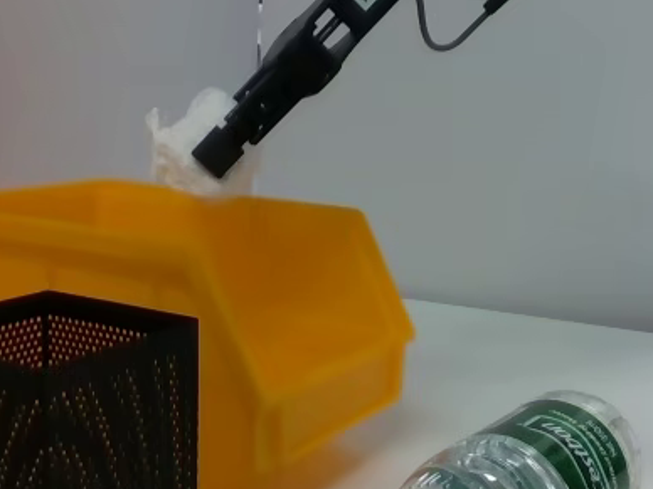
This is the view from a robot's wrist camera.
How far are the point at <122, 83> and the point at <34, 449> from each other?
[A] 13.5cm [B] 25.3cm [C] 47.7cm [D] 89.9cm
C
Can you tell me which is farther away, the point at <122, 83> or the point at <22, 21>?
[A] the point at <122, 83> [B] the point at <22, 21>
A
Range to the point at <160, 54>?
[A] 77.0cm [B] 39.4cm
A
